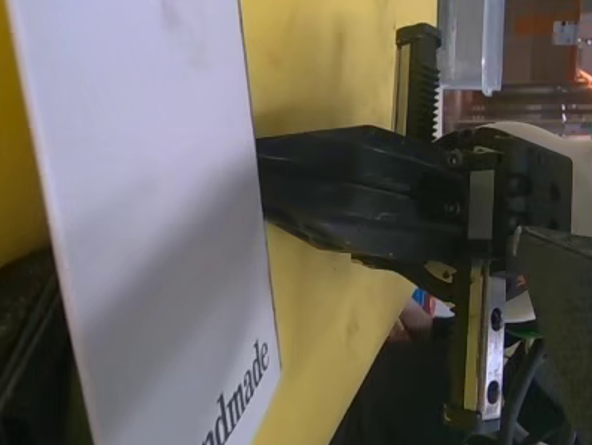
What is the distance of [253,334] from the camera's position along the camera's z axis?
0.356 feet

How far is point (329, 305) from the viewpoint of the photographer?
0.662 ft

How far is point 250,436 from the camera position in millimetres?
109

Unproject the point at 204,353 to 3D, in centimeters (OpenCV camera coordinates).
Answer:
(-1.4, 1.9, 8.8)

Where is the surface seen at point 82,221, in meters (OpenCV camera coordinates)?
(-0.022, 0.000, 0.060)

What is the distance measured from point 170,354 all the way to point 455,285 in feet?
0.351

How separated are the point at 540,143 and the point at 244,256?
11.2 cm

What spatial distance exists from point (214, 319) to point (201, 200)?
1.9 cm

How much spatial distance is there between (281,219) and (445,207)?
0.050 meters

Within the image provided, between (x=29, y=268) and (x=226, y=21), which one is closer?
(x=29, y=268)

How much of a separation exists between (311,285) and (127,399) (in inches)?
4.63

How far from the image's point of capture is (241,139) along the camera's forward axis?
0.101 metres

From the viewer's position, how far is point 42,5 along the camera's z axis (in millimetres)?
55

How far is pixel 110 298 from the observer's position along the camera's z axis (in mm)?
65

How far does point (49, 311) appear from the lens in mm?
65

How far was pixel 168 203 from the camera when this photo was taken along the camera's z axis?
77 millimetres

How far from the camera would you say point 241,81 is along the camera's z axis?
0.101m

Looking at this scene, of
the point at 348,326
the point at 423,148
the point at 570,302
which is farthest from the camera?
the point at 348,326

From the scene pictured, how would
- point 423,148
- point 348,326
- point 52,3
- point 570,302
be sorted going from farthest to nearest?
point 348,326 > point 423,148 > point 570,302 > point 52,3

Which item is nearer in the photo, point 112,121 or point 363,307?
point 112,121

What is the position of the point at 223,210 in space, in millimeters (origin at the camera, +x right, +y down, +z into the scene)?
(-12, -2, 94)

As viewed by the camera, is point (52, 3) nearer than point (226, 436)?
Yes
